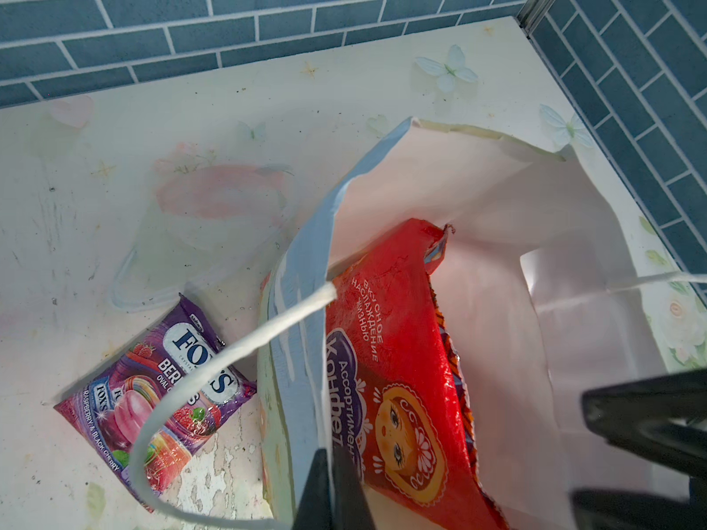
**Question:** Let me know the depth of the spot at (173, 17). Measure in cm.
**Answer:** 38.8 cm

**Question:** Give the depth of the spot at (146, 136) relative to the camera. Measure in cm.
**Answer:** 38.7 cm

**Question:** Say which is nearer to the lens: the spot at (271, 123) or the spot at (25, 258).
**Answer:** the spot at (25, 258)

